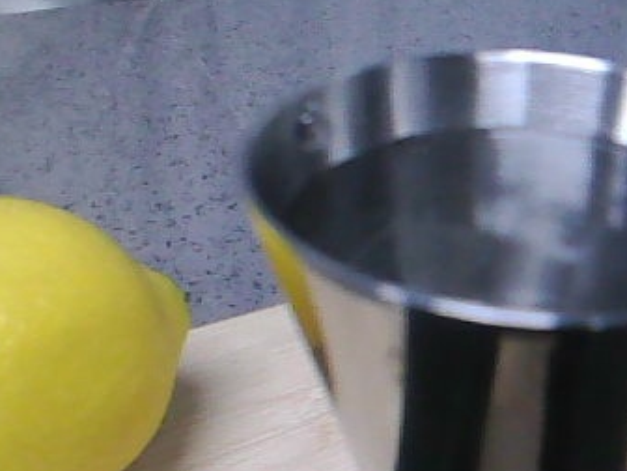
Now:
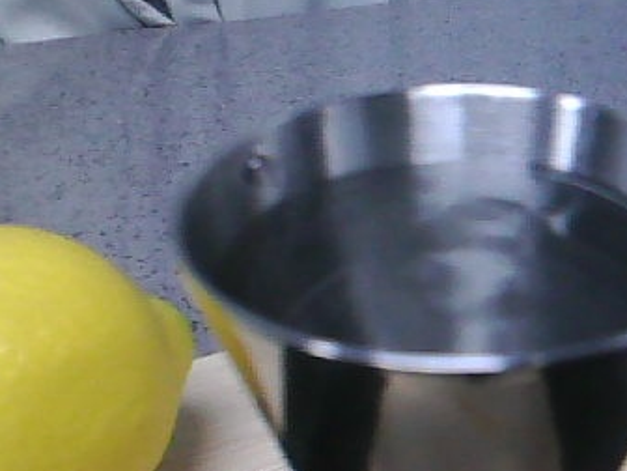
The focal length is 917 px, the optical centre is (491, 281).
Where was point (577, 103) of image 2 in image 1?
moved
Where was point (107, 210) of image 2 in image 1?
[97, 182]
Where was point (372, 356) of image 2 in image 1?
moved
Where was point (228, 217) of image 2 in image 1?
moved
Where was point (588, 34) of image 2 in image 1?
[578, 8]
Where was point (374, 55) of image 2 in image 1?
[363, 27]
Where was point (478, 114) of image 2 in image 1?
moved
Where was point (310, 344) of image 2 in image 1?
moved
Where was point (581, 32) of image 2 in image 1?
[570, 6]
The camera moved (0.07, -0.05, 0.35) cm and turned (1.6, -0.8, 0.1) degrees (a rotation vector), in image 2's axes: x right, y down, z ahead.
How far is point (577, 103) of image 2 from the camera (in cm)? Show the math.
Match in image 1: it moved, so can't triangulate
Estimated depth ≈ 9.1 cm
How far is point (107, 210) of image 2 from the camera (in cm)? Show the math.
Match in image 1: (97, 182)
Lens distortion: small
With the camera's turn undone = (97, 182) rotated by (-1.6, 0.8, -0.1) degrees = (113, 209)
Disparity in x = 113 - 107 = 6 px, too small to triangulate
Estimated depth ≈ 34.3 cm
